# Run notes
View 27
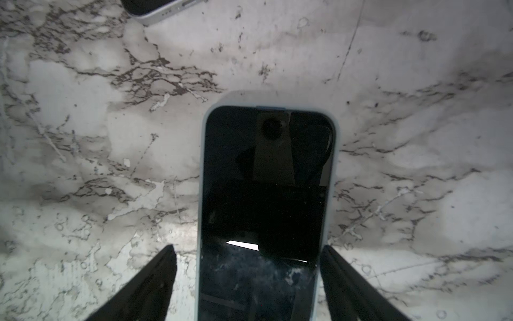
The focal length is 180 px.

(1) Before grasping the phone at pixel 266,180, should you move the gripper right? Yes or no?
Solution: Yes
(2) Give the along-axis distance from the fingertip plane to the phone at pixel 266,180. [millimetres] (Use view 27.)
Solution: ~21 millimeters
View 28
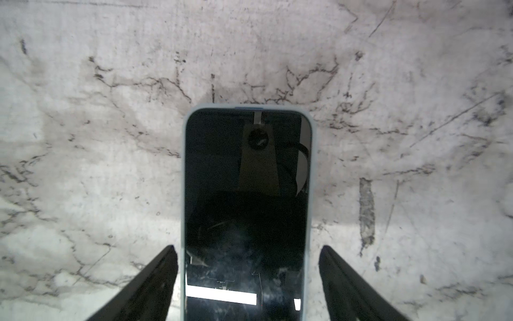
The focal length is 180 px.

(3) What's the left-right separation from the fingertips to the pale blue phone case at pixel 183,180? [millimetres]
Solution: Left 36 millimeters
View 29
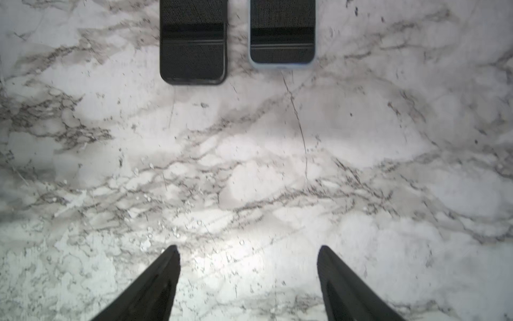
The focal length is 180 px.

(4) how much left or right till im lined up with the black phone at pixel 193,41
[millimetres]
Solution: Left 58 millimeters
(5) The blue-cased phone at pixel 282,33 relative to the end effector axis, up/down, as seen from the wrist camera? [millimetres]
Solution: Up 109 millimeters
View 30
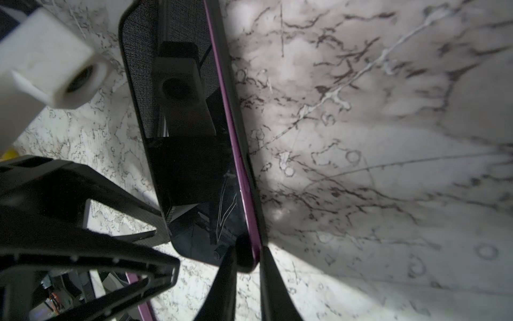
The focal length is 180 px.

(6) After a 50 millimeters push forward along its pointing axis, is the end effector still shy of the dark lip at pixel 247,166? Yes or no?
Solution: No
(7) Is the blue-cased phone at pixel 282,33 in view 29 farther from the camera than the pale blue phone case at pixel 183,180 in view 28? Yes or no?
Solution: Yes
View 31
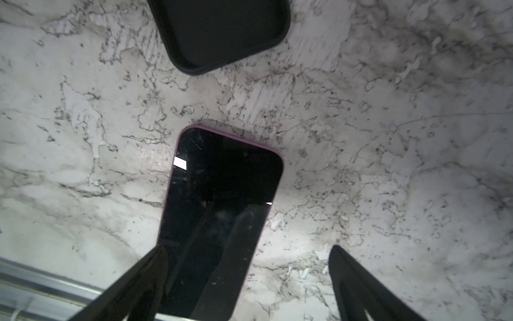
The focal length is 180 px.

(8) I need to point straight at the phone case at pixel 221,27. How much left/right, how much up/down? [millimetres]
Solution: Left 15 millimeters and up 103 millimeters
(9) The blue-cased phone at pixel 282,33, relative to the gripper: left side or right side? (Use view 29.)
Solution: Right
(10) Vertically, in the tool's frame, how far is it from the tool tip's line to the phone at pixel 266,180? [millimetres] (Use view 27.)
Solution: Up 31 millimeters
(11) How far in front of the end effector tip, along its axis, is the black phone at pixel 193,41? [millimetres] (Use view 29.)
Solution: ~164 millimeters
